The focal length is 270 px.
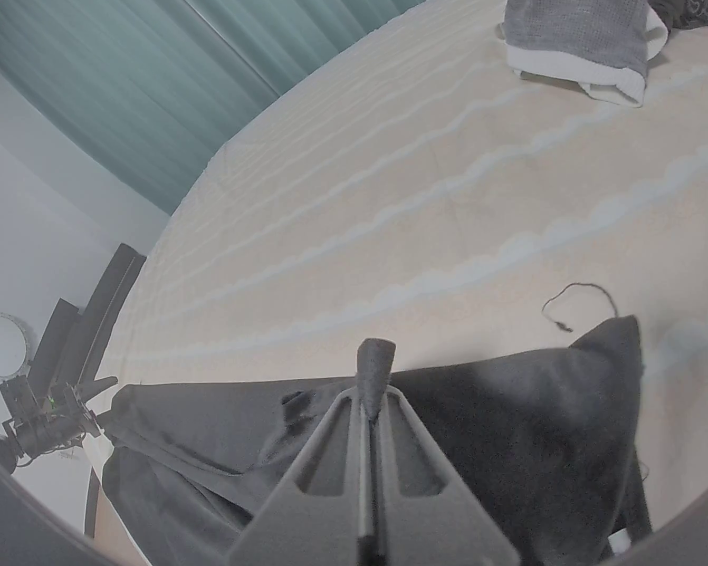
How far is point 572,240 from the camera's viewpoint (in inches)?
4.68

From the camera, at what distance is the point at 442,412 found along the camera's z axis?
0.112 metres

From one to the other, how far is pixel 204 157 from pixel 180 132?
0.251 meters

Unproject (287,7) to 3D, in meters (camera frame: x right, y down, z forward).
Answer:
(-0.331, -1.273, 0.878)

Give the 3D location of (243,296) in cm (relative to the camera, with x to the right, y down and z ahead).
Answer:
(-12.6, 1.7, 30.1)

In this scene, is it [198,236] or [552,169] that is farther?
[198,236]

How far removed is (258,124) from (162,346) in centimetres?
88.6

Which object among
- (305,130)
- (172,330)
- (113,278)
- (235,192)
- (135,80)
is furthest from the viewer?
(113,278)

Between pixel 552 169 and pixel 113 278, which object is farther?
pixel 113 278

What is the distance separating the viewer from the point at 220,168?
0.889 metres

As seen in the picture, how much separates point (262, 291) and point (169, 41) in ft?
5.743

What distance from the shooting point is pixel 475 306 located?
0.140 meters

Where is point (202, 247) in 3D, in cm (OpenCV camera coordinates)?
(-30.1, -6.4, 49.9)

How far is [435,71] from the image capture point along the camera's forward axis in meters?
0.294

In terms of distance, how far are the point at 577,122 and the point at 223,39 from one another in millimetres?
1655

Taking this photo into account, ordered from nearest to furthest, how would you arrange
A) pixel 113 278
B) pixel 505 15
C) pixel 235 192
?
pixel 505 15 < pixel 235 192 < pixel 113 278

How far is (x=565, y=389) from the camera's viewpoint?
89mm

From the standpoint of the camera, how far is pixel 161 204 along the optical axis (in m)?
2.121

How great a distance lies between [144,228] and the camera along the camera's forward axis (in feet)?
6.501

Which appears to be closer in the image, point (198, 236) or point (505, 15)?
point (505, 15)

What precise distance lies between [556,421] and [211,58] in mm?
1819

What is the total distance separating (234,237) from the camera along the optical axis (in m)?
0.409

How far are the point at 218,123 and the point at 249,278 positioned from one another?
1668 millimetres
